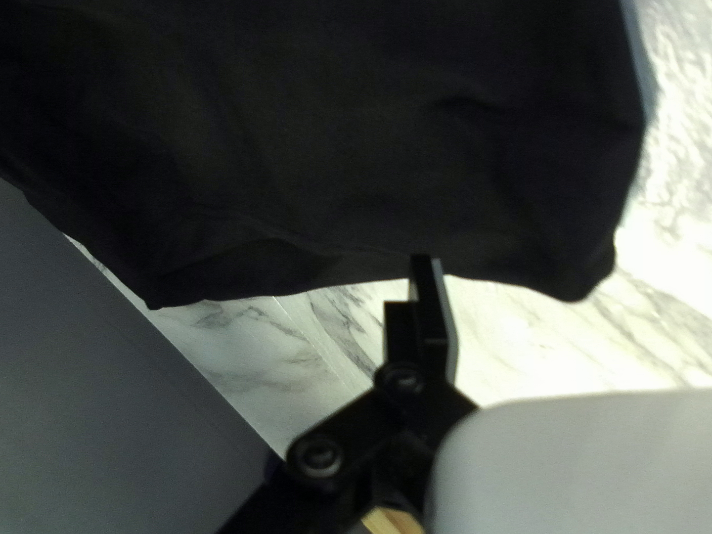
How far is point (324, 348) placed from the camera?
12.74 inches

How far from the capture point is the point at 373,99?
0.566 feet

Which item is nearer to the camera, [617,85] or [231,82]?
[617,85]

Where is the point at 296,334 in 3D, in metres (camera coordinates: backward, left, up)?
(-0.327, 0.036, -0.041)

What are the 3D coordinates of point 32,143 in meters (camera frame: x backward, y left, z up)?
(-0.285, 0.170, 0.065)

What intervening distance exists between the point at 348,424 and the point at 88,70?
220mm

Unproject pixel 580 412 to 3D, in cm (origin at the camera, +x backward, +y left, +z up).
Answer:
(-7.3, -3.1, -2.0)

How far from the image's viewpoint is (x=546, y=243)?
0.545 feet

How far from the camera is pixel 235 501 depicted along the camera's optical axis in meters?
0.475

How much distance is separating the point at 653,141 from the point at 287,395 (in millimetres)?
303

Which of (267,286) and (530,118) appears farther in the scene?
(267,286)

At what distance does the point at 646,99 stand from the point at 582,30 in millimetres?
28

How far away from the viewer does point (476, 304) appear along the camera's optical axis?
237 mm

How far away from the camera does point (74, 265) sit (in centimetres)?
40.2

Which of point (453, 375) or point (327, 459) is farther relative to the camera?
point (453, 375)

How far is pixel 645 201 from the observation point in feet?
0.554

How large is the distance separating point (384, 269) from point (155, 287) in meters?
0.168

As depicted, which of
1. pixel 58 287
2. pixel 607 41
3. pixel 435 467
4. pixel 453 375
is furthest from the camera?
pixel 58 287

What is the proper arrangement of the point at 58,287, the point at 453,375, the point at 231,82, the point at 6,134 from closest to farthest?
the point at 453,375 → the point at 231,82 → the point at 6,134 → the point at 58,287

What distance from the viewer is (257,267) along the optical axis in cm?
28.4

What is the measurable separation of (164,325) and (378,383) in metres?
0.342

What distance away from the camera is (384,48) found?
0.161m

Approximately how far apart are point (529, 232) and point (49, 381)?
0.359 meters
